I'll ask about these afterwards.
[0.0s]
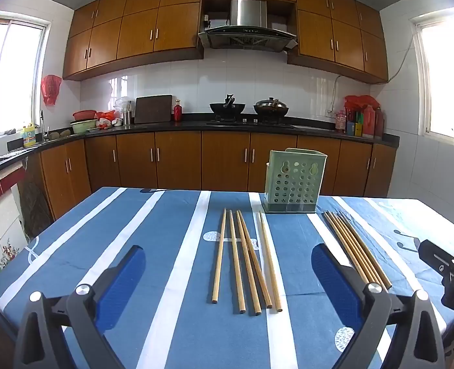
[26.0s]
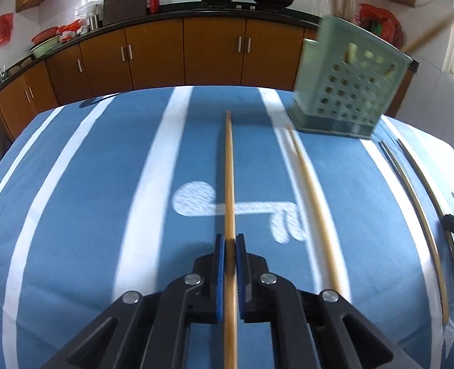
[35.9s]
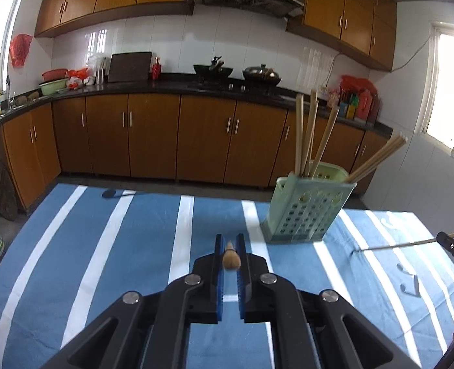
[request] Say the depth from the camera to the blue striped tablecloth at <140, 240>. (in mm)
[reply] 307
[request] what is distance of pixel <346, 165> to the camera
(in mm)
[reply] 1614
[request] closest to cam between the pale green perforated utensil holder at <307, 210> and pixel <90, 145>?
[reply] pale green perforated utensil holder at <307, 210>
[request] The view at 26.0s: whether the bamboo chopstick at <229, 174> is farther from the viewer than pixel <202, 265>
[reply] Yep.
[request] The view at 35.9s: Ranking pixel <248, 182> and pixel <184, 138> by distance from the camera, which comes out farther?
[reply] pixel <248, 182>
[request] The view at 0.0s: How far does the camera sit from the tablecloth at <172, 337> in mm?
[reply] 164
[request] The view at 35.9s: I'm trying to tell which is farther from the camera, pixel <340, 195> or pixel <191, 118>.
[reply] pixel <191, 118>
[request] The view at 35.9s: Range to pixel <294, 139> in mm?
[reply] 1469
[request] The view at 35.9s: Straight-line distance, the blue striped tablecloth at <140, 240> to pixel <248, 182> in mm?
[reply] 1390
